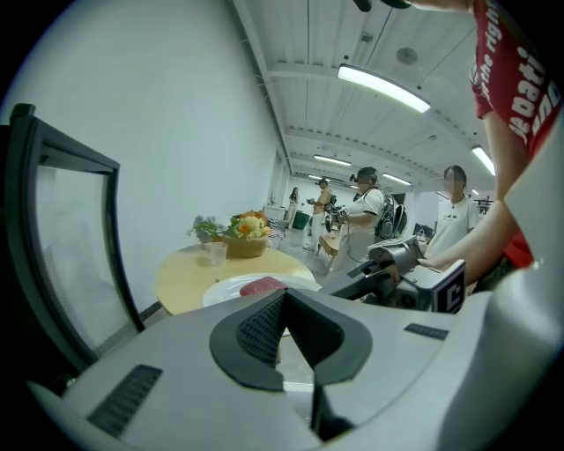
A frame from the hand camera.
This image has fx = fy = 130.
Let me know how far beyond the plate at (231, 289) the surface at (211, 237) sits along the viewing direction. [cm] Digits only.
23.6
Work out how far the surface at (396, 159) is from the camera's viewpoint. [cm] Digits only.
265.2
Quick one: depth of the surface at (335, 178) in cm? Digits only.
430.9
